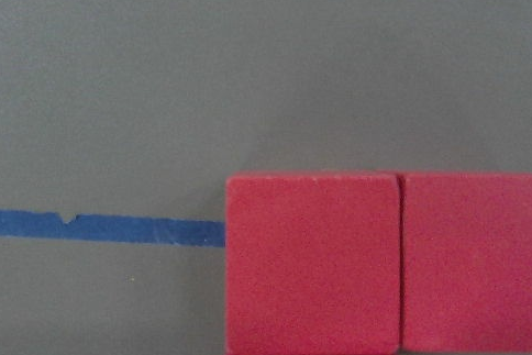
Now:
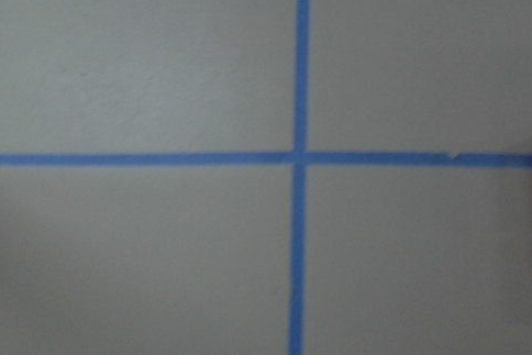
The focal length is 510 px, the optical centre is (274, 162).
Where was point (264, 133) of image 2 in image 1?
out of view
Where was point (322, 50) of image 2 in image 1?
out of view
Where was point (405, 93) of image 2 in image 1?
out of view
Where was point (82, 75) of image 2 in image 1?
out of view
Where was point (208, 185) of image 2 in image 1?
out of view
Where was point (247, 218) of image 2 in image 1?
out of view
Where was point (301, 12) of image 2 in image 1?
out of view
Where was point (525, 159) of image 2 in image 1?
[192, 228]
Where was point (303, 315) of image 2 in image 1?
out of view
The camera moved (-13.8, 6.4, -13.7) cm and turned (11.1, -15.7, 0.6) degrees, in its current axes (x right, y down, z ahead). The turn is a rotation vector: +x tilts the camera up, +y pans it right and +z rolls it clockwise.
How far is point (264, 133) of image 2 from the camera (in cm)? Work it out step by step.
Same point in image 1: out of view, so can't triangulate
Estimated depth ≈ 37.1 cm
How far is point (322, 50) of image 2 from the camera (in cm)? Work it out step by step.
Same point in image 1: out of view, so can't triangulate
Estimated depth ≈ 37.2 cm
